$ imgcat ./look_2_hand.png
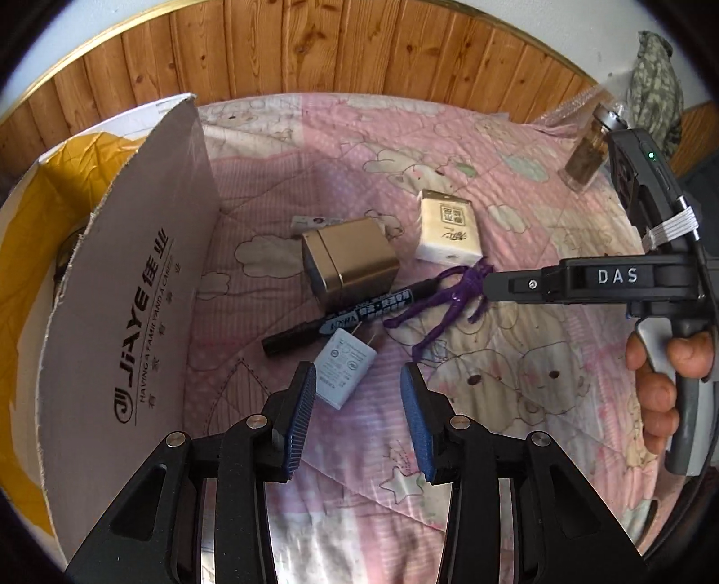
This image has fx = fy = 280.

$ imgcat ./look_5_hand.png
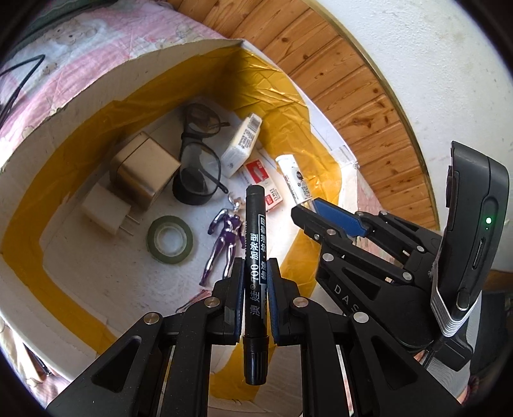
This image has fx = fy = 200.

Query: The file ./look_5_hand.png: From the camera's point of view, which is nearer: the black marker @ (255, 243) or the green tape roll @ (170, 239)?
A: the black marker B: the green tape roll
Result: A
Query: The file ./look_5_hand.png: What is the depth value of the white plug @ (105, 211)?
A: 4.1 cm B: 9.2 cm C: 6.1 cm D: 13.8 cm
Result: D
